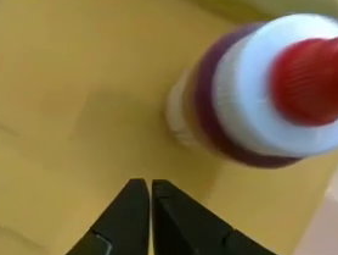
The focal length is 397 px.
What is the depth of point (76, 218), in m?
0.171
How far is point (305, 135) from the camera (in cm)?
7.9
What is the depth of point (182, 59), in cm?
17.1
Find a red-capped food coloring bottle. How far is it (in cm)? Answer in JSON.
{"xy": [284, 89], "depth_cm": 7.5}
